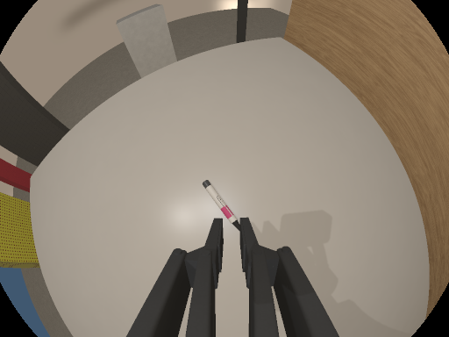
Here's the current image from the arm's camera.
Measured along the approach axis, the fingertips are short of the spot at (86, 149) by 0.141 metres.
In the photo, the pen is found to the left of the gripper.
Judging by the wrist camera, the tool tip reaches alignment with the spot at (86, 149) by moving up.
